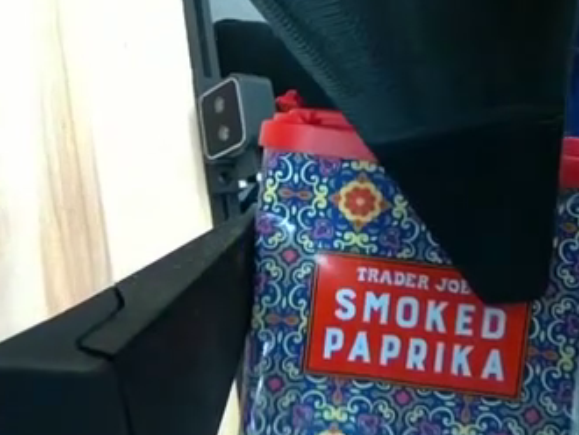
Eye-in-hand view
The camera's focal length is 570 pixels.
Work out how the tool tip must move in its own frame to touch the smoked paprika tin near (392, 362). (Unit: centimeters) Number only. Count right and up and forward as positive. -0.7, -1.3, -2.0
